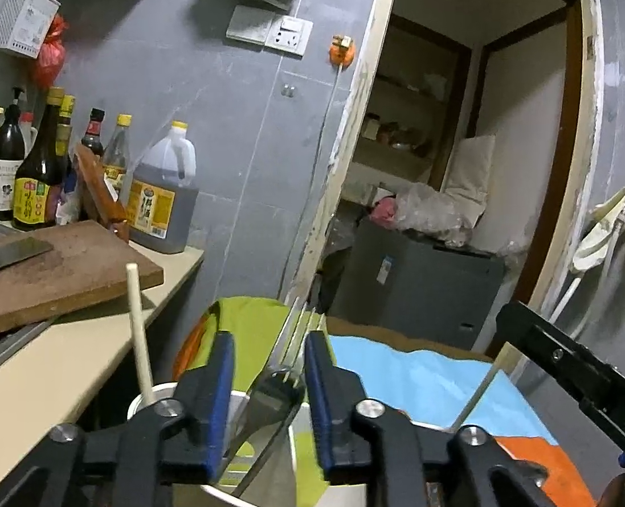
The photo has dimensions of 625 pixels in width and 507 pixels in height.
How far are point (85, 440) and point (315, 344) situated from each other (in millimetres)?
77

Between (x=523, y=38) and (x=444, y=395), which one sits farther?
(x=523, y=38)

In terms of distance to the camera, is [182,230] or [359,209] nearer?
[182,230]

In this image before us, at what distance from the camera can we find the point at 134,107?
2.086 feet

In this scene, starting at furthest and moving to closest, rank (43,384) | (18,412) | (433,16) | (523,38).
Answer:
1. (433,16)
2. (523,38)
3. (43,384)
4. (18,412)

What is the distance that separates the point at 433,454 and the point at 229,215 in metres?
0.692

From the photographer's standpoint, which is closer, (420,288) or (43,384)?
(43,384)

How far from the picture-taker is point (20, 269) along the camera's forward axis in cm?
31.7

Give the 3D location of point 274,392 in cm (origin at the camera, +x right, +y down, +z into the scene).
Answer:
(-1.6, 6.3, 14.8)

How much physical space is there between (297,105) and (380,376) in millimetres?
543

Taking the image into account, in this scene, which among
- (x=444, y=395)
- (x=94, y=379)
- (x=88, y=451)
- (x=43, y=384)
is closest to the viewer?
(x=88, y=451)

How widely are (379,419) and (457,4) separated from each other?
2.280 m

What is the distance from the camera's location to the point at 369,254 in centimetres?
143.1

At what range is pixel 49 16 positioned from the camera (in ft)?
1.461

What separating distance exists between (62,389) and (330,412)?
266 millimetres

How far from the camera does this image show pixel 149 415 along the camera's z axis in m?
0.070

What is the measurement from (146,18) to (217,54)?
0.662ft

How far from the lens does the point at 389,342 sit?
20.80 inches

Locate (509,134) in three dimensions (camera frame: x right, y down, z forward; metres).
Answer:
(0.962, -0.558, 1.415)

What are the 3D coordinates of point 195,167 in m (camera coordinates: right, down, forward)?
(-0.241, -0.182, 0.686)

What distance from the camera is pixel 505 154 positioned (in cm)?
142.5

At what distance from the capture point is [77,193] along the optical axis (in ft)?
1.706

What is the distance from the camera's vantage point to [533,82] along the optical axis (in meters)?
1.235
